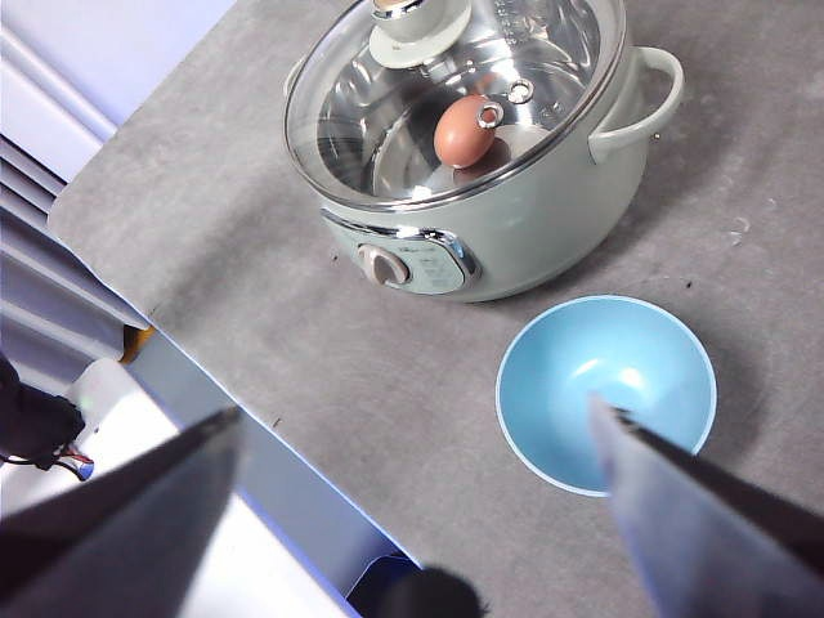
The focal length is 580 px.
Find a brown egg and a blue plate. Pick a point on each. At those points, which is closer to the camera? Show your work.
Brown egg: pixel (461, 142), depth ≈ 43.2 cm
Blue plate: pixel (619, 348), depth ≈ 37.2 cm
Comparison: 37.2 < 43.2
Answer: blue plate
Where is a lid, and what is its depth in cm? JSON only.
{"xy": [542, 57], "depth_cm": 44.5}
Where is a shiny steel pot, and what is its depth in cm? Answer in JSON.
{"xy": [484, 231], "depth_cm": 35.3}
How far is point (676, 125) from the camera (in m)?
0.462
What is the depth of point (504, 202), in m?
0.339
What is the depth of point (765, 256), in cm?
38.6
